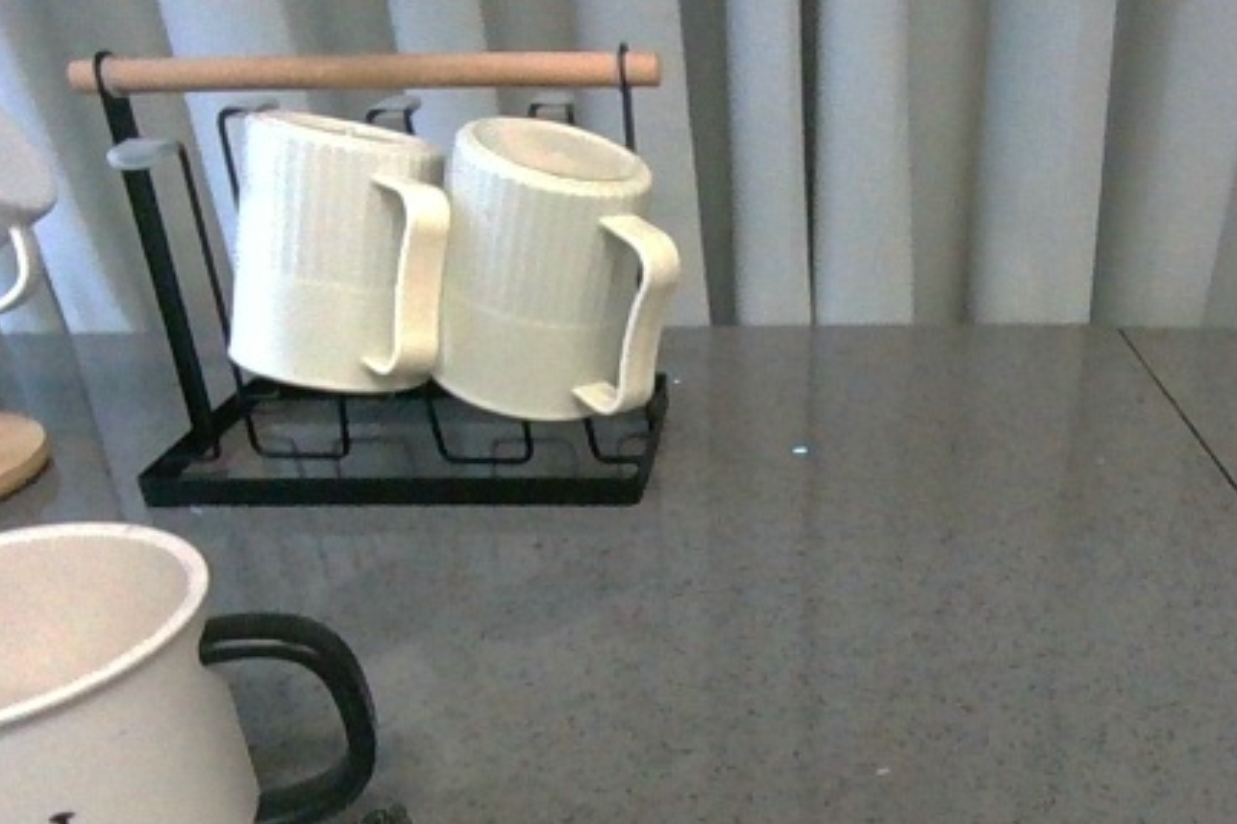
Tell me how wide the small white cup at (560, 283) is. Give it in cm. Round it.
9 cm
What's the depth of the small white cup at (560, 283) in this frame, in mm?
429 mm
